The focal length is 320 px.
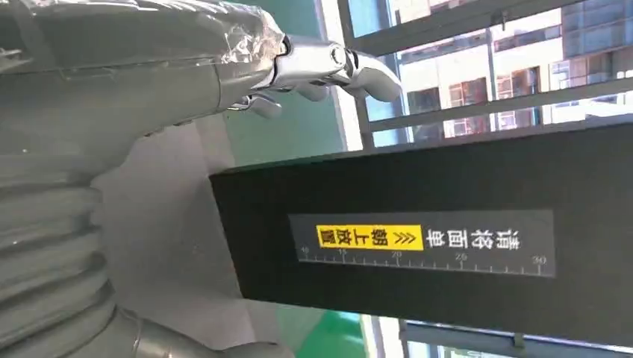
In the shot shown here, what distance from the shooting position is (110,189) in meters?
0.25

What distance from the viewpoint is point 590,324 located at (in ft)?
0.68

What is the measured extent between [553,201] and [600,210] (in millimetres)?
24

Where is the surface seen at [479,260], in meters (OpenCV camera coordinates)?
(0.114, 0.058, 0.229)

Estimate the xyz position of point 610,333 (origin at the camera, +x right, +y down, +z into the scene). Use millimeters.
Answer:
(186, 98, 203)

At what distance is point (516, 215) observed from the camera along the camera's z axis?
210 mm

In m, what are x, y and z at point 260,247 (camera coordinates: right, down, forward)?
(-0.064, 0.070, 0.331)

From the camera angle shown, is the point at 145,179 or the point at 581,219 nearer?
the point at 581,219

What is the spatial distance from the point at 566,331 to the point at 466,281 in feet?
0.23

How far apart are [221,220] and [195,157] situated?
7.3 centimetres

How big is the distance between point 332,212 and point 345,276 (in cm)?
6.1

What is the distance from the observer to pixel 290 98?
0.51 meters

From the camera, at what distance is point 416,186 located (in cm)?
23.7

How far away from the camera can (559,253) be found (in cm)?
20.3

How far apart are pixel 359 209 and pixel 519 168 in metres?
0.12

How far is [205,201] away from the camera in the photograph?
13.23 inches

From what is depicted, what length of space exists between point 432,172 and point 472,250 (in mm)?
63

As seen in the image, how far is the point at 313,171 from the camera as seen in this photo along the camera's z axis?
0.906 feet

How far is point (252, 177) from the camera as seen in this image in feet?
1.02

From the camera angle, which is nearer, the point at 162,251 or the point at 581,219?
the point at 581,219

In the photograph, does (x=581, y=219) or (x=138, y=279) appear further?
(x=138, y=279)
